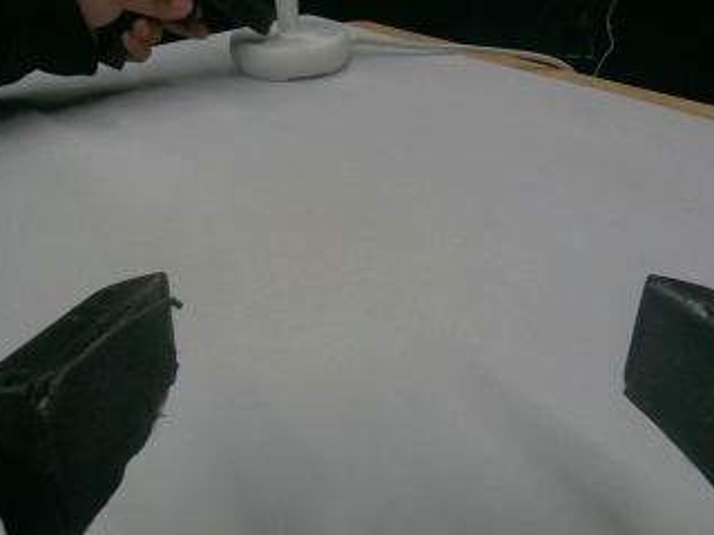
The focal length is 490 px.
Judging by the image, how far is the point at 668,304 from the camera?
0.274 feet

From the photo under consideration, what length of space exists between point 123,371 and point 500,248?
211mm

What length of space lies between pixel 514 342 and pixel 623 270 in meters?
0.079

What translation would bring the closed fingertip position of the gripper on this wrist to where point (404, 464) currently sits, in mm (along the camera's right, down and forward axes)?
(9, 57, 47)

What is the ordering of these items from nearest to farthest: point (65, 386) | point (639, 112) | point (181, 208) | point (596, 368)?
1. point (65, 386)
2. point (596, 368)
3. point (181, 208)
4. point (639, 112)

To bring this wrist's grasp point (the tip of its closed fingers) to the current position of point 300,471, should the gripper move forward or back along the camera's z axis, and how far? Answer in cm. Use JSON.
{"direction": "forward", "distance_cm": 4.5}

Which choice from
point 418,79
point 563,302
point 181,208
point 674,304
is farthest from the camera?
point 418,79

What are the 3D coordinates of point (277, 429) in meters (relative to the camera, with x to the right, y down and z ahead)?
(-0.028, 0.057, 0.170)

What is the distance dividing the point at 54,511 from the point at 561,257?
0.235m

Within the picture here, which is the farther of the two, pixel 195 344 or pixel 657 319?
pixel 195 344

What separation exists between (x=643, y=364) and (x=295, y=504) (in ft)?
0.357

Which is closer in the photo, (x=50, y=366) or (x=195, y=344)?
(x=50, y=366)

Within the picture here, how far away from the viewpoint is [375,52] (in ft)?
1.660

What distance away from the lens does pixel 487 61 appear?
50.7 centimetres

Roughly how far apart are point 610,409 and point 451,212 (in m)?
0.134

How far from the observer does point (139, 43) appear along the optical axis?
39.1 centimetres

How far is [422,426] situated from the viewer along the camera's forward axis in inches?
6.72

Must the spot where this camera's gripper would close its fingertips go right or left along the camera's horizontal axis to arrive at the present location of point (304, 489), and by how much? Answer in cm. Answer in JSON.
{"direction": "left", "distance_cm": 2.4}

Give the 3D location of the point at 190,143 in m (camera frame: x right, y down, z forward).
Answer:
(-0.118, -0.088, 0.342)

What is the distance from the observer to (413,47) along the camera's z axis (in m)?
0.520

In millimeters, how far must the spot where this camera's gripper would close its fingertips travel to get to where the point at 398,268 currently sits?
127

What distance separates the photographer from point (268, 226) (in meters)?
0.266

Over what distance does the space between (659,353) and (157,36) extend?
17.05 inches

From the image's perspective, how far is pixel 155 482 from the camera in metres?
0.154

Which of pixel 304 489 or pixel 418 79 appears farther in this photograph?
pixel 418 79

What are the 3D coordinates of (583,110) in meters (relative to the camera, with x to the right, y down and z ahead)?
(0.181, -0.126, 0.390)

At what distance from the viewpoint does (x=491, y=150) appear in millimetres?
335
